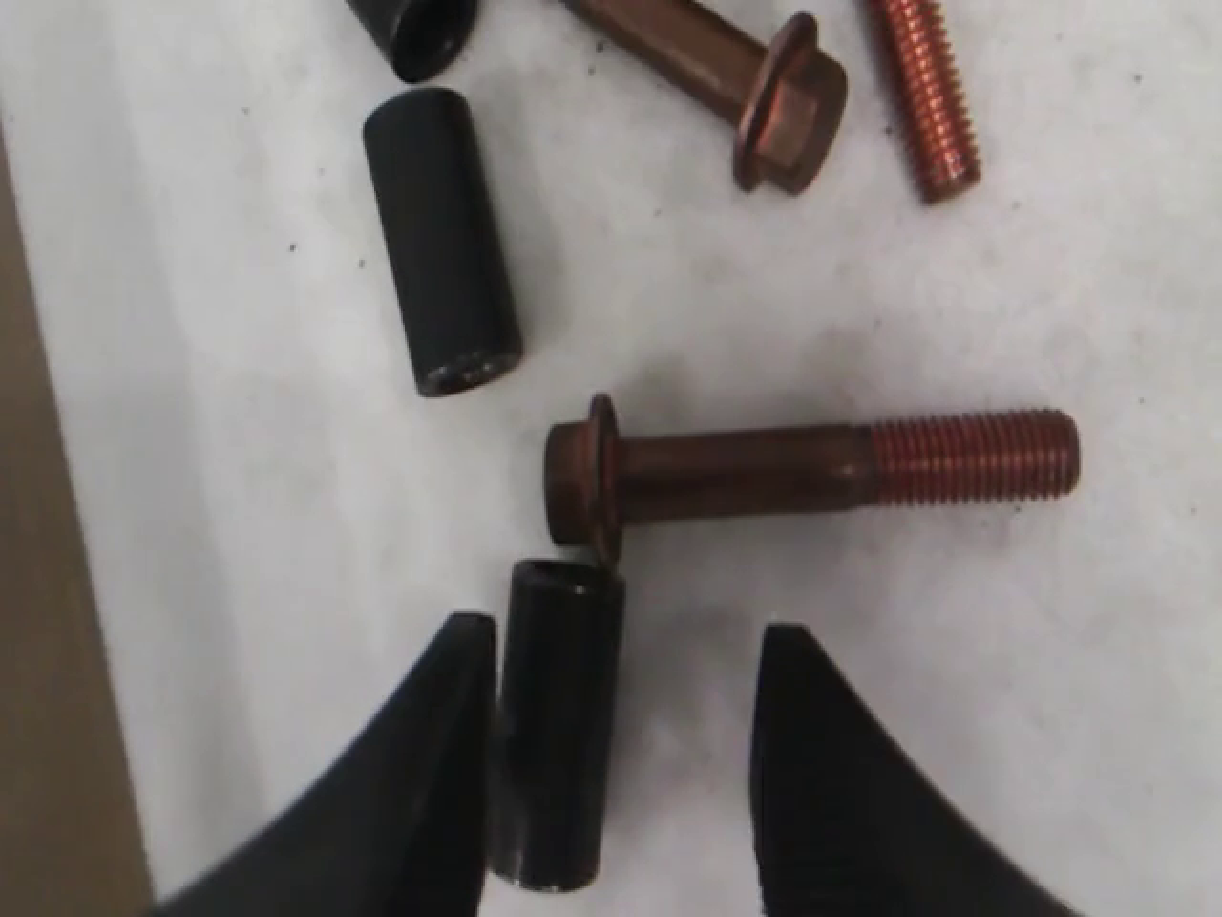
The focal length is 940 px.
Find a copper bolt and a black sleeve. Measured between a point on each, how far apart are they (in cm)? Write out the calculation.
Copper bolt: pixel (802, 469), depth ~ 12.6 cm
Black sleeve: pixel (556, 723), depth ~ 12.6 cm
Gap in the image plane ~ 4.7 cm
Depth gap = 12.6 - 12.6 = 0.0 cm
Straight-line distance = sqrt(gap in the image plane**2 + depth gap**2) = sqrt(4.7**2 + 0.0**2) = 4.7 cm
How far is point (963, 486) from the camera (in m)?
0.123
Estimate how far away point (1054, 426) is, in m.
0.122
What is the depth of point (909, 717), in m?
0.129
